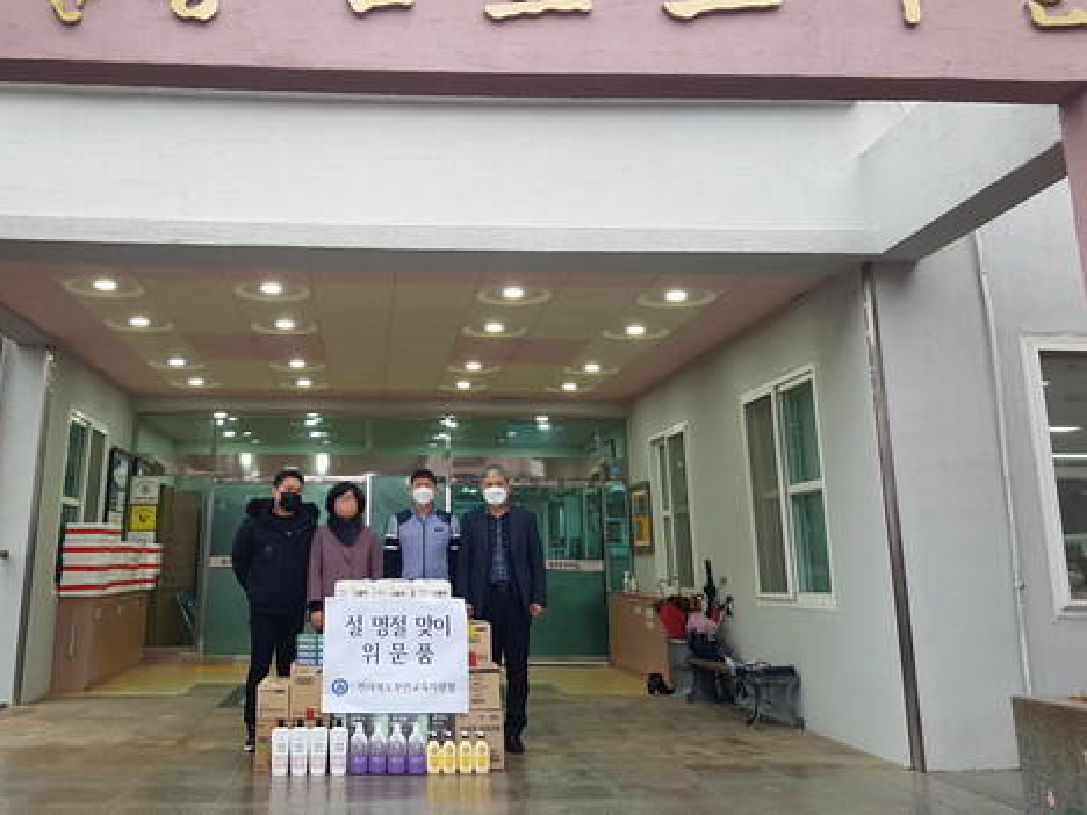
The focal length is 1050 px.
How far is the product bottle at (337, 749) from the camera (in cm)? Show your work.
Edge pixels: (338, 723), (338, 776)
Physical size ≈ 29.2 cm
Size in pixels = 776 − 723 = 53 px
Distance = focal length × physical size / size in pixels = 1050 × 29.2 / 53 = 578.5 cm
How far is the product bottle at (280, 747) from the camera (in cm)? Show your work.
Edge pixels: (281, 723), (279, 776)
Physical size ≈ 28.7 cm
Size in pixels = √((281 − 279)² + (776 − 723)²) = 53 px
Distance = focal length × physical size / size in pixels = 1050 × 28.7 / 53 = 568.6 cm
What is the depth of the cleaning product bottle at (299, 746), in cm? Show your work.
Edge pixels: (300, 723), (298, 776)
Physical size ≈ 29.0 cm
Size in pixels = √((300 − 298)² + (776 − 723)²) = 53 px
Distance = focal length × physical size / size in pixels = 1050 × 29.0 / 53 = 574.5 cm
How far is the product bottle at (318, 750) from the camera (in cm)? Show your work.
Edge pixels: (319, 718), (316, 776)
Physical size ≈ 31.7 cm
Size in pixels = √((319 − 316)² + (776 − 718)²) = 58 px
Distance = focal length × physical size / size in pixels = 1050 × 31.7 / 58 = 573.9 cm
